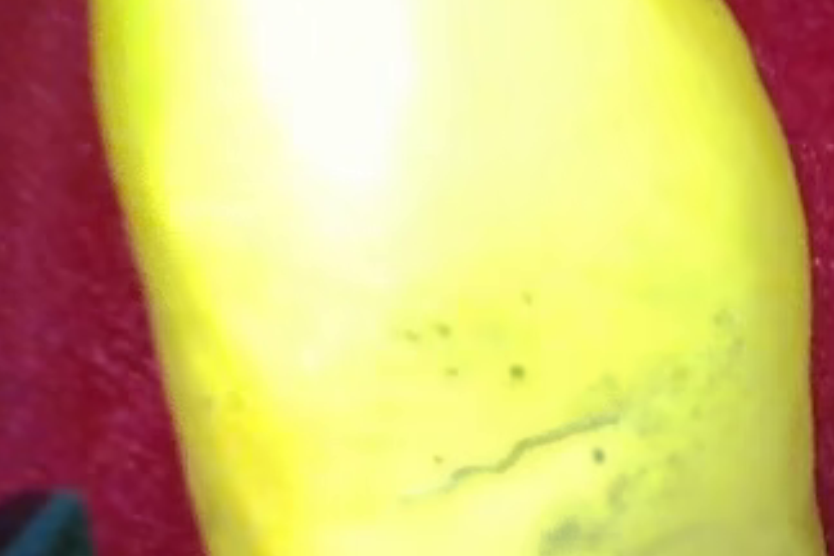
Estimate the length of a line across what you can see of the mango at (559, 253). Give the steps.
Physical size ≈ 5.4 cm
Endpoints: (158, 350), (799, 196)
Size in the image = sqrt((799 - 158)^2 + (350 - 196)^2) = 659 px
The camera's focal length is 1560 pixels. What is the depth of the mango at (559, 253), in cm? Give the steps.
Depth = focal length * physical size / size in the image = 1560 * 5.4 / 659 = 12.8 cm
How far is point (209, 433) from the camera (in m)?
0.125
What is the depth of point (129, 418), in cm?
17.1
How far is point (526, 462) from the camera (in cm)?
12.1
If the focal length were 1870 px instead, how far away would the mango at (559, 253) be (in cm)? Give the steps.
Depth = focal length * physical size / size in the image = 1870 * 5.4 / 659 = 15.3 cm
